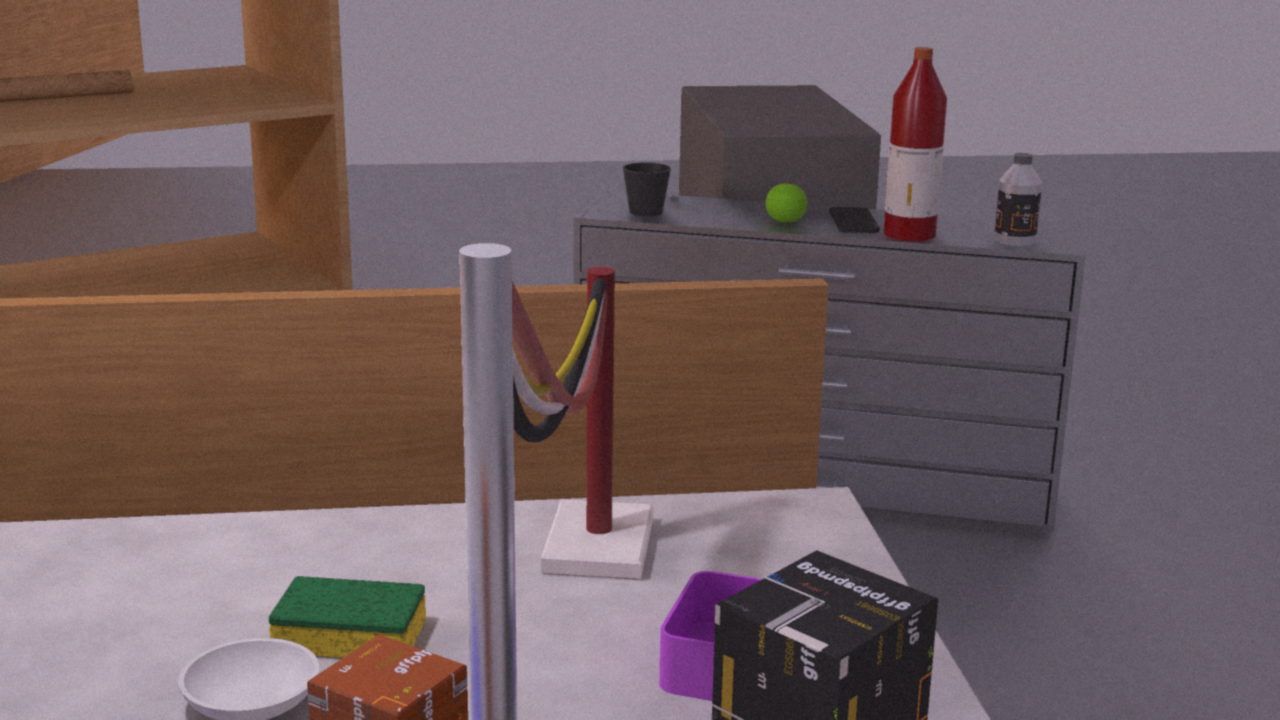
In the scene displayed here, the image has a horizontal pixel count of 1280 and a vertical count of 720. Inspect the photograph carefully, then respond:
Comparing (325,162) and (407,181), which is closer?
(325,162)

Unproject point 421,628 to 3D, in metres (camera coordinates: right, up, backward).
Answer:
(-0.143, -0.175, -1.029)

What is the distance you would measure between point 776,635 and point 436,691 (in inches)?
5.54

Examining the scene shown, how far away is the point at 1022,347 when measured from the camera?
261.4 cm

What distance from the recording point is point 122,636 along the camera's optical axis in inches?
40.05

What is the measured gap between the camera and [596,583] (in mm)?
1095

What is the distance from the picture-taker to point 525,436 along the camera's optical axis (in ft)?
2.532

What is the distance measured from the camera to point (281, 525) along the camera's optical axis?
117.2 cm

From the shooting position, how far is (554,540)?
1123 mm

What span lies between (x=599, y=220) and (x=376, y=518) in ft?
5.182

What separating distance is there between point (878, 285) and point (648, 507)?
1.527 meters

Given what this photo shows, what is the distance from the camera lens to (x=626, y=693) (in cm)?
96.2

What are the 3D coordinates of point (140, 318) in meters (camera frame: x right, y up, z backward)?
(-0.404, 0.034, -1.274)

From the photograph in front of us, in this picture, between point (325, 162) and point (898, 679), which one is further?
point (325, 162)

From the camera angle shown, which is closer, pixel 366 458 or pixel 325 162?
pixel 366 458

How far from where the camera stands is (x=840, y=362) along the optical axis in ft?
8.838

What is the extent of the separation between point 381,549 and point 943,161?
14.921 ft
